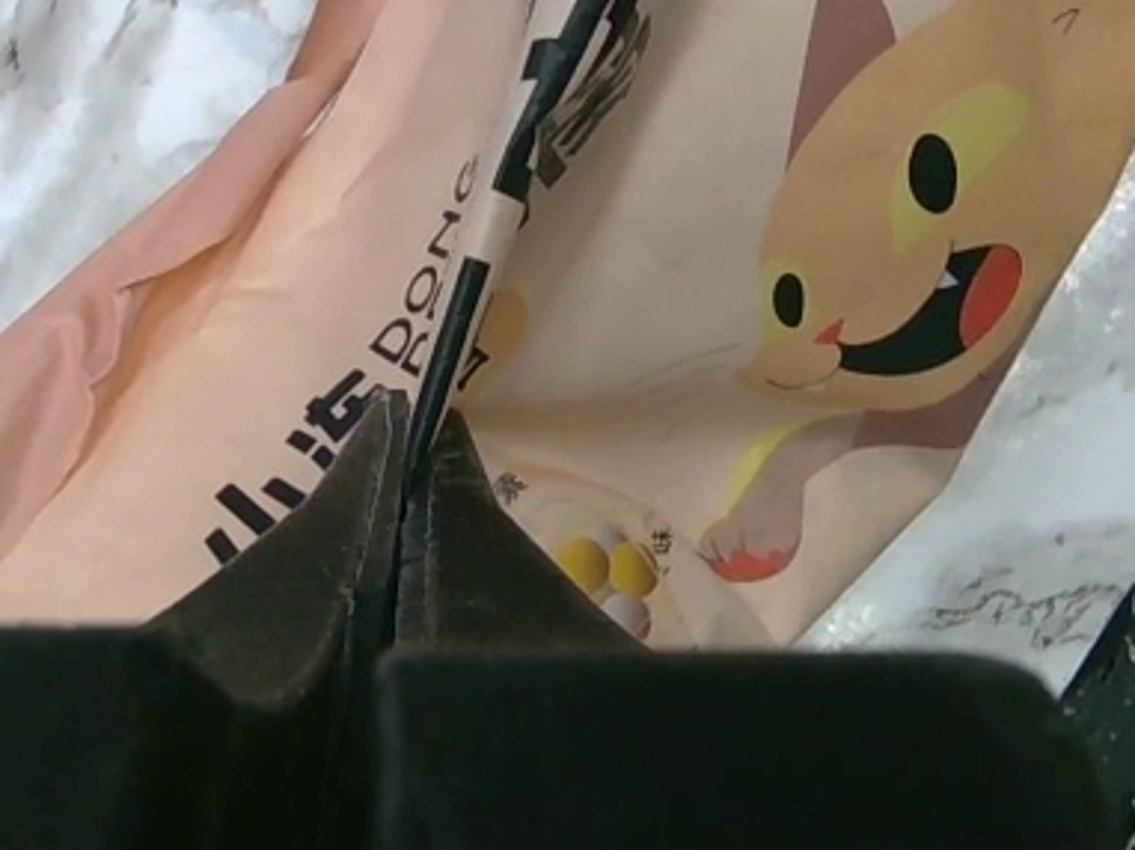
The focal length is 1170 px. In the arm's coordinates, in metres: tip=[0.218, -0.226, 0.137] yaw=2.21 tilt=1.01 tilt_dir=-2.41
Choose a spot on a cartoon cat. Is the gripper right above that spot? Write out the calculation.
Cartoon cat: pixel (904, 159)
Spot straight below the gripper: (516, 440)
Offset right in the image ≈ 0.063 m
Offset up in the image ≈ 0.034 m
Image right, in the arm's axes = (cos(yaw), sin(yaw)) = (cos(2.21), sin(2.21)) = (-0.597, 0.803)
Image up, in the arm's axes = (-sin(yaw), cos(yaw)) = (-0.803, -0.597)
Move = offset right · image right + offset up · image up = 0.063 · (-0.597, 0.803) + 0.034 · (-0.803, -0.597) = (-0.065, 0.030) m
Target = tip + move = (0.218, -0.226) + (-0.065, 0.030) = (0.153, -0.196) m
Distance to move = √((-0.065)² + 0.030²) = 0.072 m
Lined up (within 0.02 m)? 0.072 ≥ 0.02, so no
